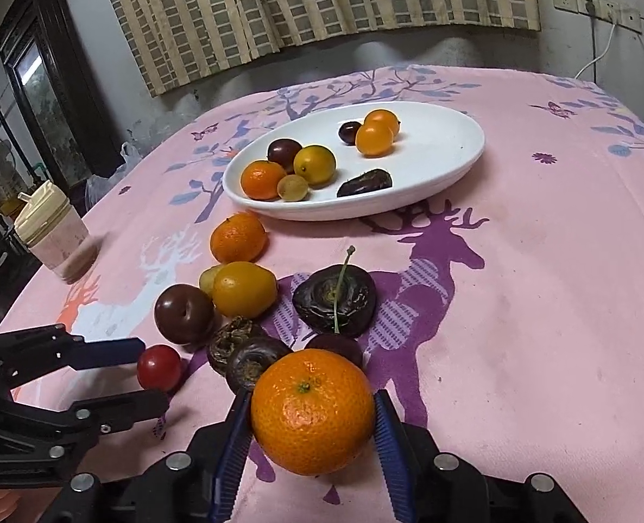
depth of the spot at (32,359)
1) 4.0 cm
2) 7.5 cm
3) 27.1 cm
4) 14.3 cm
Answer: 4
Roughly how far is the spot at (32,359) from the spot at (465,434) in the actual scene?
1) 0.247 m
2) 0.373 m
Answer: 1
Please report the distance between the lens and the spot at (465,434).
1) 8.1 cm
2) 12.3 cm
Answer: 2
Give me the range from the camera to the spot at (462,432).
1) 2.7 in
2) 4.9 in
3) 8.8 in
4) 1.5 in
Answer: 2
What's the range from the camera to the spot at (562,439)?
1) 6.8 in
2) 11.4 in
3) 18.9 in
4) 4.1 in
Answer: 4
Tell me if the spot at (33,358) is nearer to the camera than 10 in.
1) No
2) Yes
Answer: 2
